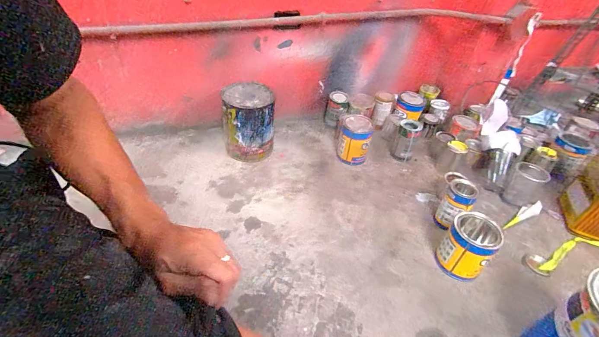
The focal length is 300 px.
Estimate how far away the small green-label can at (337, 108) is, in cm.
117.2
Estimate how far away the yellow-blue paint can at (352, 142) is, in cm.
104.1
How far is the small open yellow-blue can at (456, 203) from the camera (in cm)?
83.8
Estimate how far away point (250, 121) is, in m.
0.936
